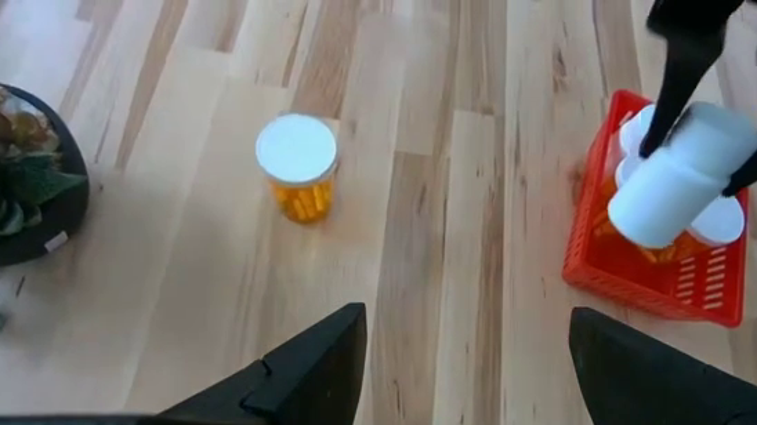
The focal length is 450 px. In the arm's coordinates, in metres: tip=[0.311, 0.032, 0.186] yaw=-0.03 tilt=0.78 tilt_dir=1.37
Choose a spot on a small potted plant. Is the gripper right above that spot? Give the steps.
Small potted plant: at (24, 171)
Spot straight below the gripper: (403, 405)
Offset right in the image ≈ -0.193 m
Offset up in the image ≈ 0.096 m
Image right, in the arm's axes = (cos(yaw), sin(yaw)) = (cos(-0.03), sin(-0.03)) = (1.000, -0.030)
Image up, in the arm's axes = (-sin(yaw), cos(yaw)) = (0.030, 1.000)
Move = offset right * image right + offset up * image up = -0.193 * (1.000, -0.030) + 0.096 * (0.030, 1.000) = (-0.190, 0.102) m
Target = tip + move = (0.311, 0.032) + (-0.190, 0.102) = (0.121, 0.134) m
Length of the move = sqrt((-0.190)^2 + 0.102^2) = 0.216 m
Lined up (within 0.02 m)? 0.216 >= 0.02, so no
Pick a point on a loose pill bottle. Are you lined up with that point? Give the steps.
Loose pill bottle: at (296, 166)
Spot straight below the gripper: (403, 405)
Offset right in the image ≈ -0.071 m
Offset up in the image ≈ 0.121 m
Image right, in the arm's axes = (cos(yaw), sin(yaw)) = (cos(-0.03), sin(-0.03)) = (1.000, -0.030)
Image up, in the arm's axes = (-sin(yaw), cos(yaw)) = (0.030, 1.000)
Move = offset right * image right + offset up * image up = -0.071 * (1.000, -0.030) + 0.121 * (0.030, 1.000) = (-0.067, 0.123) m
Target = tip + move = (0.311, 0.032) + (-0.067, 0.123) = (0.244, 0.155) m
Length of the move = sqrt((-0.067)^2 + 0.123^2) = 0.140 m
Lined up (within 0.02 m)? 0.140 >= 0.02, so no
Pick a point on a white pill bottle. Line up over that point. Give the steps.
White pill bottle: at (676, 171)
Spot straight below the gripper: (403, 405)
Offset right in the image ≈ 0.116 m
Offset up in the image ≈ 0.096 m
Image right, in the arm's axes = (cos(yaw), sin(yaw)) = (cos(-0.03), sin(-0.03)) = (1.000, -0.030)
Image up, in the arm's axes = (-sin(yaw), cos(yaw)) = (0.030, 1.000)
Move = offset right * image right + offset up * image up = 0.116 * (1.000, -0.030) + 0.096 * (0.030, 1.000) = (0.119, 0.093) m
Target = tip + move = (0.311, 0.032) + (0.119, 0.093) = (0.430, 0.125) m
Length of the move = sqrt(0.119^2 + 0.093^2) = 0.151 m
Lined up to begin with (within 0.02 m)? 0.151 >= 0.02, so no
